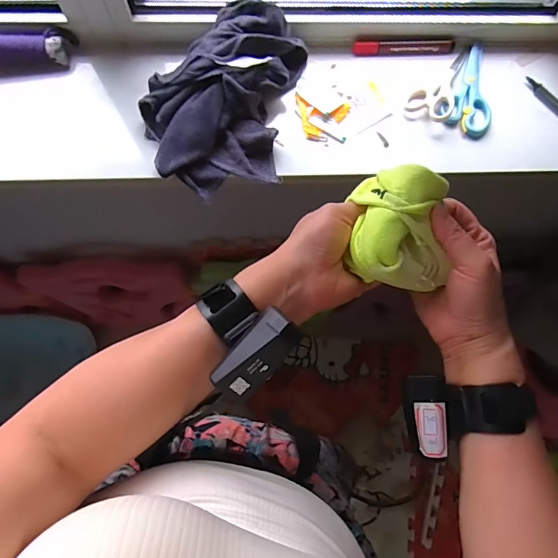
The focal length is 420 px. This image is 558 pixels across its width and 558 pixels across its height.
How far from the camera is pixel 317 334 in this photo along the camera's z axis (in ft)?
4.523

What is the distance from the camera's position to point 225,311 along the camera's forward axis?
319mm

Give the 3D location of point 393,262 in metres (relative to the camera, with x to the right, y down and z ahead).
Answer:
(0.089, -0.013, 0.326)

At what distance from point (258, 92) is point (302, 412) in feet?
3.554

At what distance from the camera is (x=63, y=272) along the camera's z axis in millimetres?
863

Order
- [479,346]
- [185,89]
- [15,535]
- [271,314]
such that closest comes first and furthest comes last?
[15,535] < [271,314] < [479,346] < [185,89]

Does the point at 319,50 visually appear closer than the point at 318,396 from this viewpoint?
Yes

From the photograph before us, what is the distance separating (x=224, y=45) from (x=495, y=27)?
34.6 centimetres

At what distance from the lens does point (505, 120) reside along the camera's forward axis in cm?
51.3

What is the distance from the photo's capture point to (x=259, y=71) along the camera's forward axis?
0.467 meters

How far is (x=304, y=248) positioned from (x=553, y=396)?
3.119ft

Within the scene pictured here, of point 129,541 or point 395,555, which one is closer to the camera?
point 129,541

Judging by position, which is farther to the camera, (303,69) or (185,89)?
(303,69)

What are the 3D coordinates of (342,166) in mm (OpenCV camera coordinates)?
(75, -133, 494)

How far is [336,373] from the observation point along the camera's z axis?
1376mm

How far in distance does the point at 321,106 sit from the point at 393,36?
0.139 m

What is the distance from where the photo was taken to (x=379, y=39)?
0.527 metres

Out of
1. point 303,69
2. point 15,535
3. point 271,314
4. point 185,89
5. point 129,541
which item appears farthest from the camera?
point 303,69

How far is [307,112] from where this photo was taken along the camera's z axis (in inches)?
19.74

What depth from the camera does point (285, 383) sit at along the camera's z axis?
1.359 m

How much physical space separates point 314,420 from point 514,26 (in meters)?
1.138

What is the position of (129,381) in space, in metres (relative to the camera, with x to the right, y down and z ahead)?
(-0.104, 0.072, 0.294)

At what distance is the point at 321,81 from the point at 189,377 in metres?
0.397
